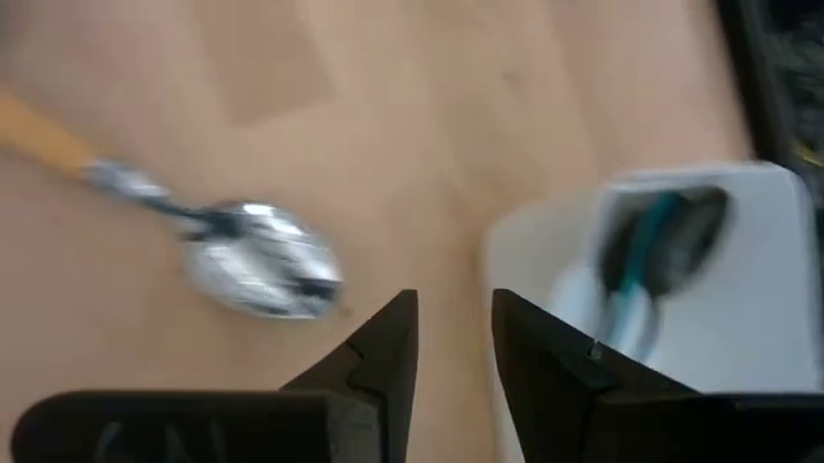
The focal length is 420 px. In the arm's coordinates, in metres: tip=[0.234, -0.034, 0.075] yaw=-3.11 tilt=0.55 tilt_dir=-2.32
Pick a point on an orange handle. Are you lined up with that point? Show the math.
Orange handle: at (32, 134)
Where the gripper would land: (360, 277)
Offset right in the image ≈ -0.115 m
Offset up in the image ≈ 0.050 m
Image right, in the arm's axes = (cos(yaw), sin(yaw)) = (cos(-3.11), sin(-3.11)) = (-1.000, -0.032)
Image up, in the arm's axes = (-sin(yaw), cos(yaw)) = (0.032, -1.000)
Move = offset right × image right + offset up × image up = -0.115 × (-1.000, -0.032) + 0.050 × (0.032, -1.000) = (0.117, -0.046) m
New position = tip + move = (0.234, -0.034) + (0.117, -0.046) = (0.351, -0.080) m
Length of the move = √(0.117² + (-0.046)²) = 0.126 m
Lined up (within 0.02 m)? 0.126 ≥ 0.02, so no
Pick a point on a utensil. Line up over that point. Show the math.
Utensil: at (262, 263)
Where the gripper would land: (360, 277)
Offset right in the image ≈ -0.044 m
Offset up in the image ≈ 0.007 m
Image right, in the arm's axes = (cos(yaw), sin(yaw)) = (cos(-3.11), sin(-3.11)) = (-1.000, -0.032)
Image up, in the arm's axes = (-sin(yaw), cos(yaw)) = (0.032, -1.000)
Move = offset right × image right + offset up × image up = -0.044 × (-1.000, -0.032) + 0.007 × (0.032, -1.000) = (0.044, -0.006) m
New position = tip + move = (0.234, -0.034) + (0.044, -0.006) = (0.278, -0.040) m
Length of the move = √(0.044² + (-0.006)²) = 0.044 m
Lined up before the move (within 0.02 m)? 0.044 ≥ 0.02, so no
